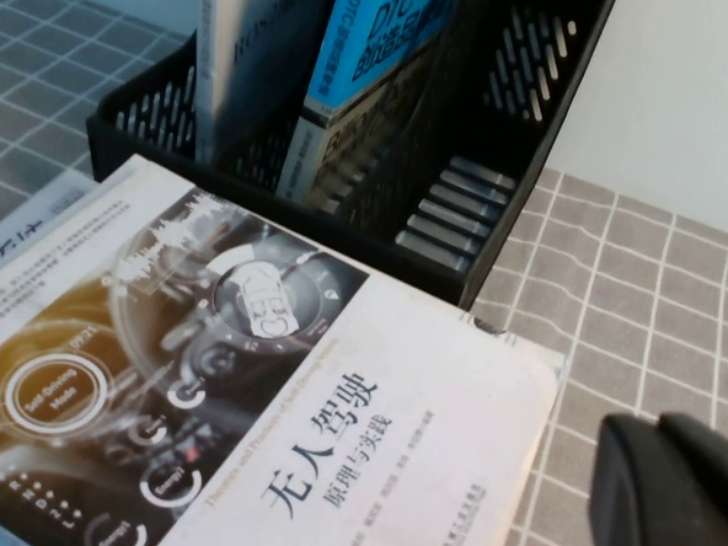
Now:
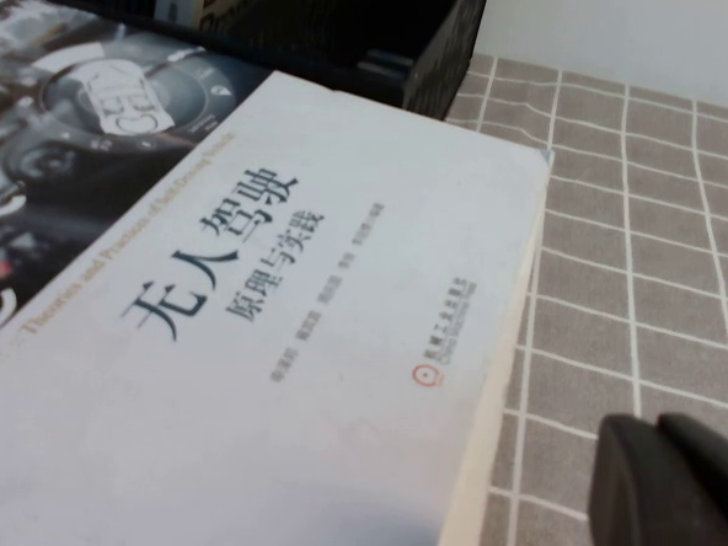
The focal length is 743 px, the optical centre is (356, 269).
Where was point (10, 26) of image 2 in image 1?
[190, 225]
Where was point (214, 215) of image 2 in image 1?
[320, 415]
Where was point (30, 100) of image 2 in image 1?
[206, 301]
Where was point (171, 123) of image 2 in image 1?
[296, 327]
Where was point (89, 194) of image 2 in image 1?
[243, 392]
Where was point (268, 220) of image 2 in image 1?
[355, 422]
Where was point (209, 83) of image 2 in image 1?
[324, 286]
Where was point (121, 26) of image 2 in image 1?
[265, 226]
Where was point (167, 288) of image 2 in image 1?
[289, 476]
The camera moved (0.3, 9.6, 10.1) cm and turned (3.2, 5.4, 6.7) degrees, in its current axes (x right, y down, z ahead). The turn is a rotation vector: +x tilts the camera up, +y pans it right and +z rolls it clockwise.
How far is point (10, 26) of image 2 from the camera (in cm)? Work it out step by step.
In image 1: (190, 225)
Lens distortion: small
Corrected for the turn = (190, 225) rotated by (-3.2, -5.4, -6.7) degrees = (113, 290)
Disparity in y = 290 - 26 = 264 px
Pixels from centre = 290 - 269 = 21 px
Depth = (focal length · move down - pixels from centre · move ahead) / disparity = (743 · 9.6 - 21 · 10.1) / 264 = (7132.8 - 212.1) / 264 = 6920.7 / 264 = 26.2 cm
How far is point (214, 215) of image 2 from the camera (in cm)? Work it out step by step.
In image 1: (320, 415)
Lens distortion: small
Corrected for the turn = (320, 415) rotated by (-3.2, -5.4, -6.7) degrees = (269, 467)
Disparity in y = 467 - 215 = 252 px
Pixels from centre = 467 - 269 = 198 px
Depth = (focal length · move down - pixels from centre · move ahead) / disparity = (743 · 9.6 - 198 · 10.1) / 252 = (7132.8 - 1999.8) / 252 = 5133 / 252 = 20.4 cm
